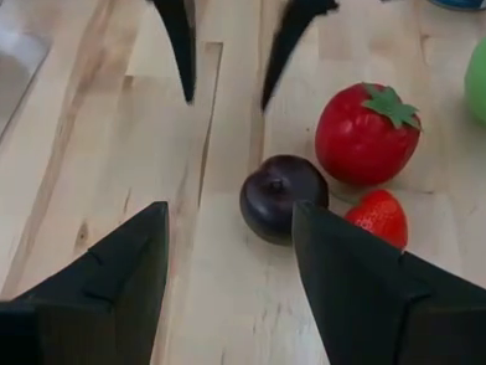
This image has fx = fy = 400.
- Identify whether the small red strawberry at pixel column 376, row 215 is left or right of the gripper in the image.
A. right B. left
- A
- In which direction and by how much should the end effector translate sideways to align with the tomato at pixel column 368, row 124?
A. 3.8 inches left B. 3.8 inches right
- B
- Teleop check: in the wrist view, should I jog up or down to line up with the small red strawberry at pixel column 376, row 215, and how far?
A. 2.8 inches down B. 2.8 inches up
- A
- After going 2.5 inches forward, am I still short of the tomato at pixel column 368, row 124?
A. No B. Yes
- B
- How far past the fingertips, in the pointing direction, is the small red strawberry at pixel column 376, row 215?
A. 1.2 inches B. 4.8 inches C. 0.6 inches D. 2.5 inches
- B
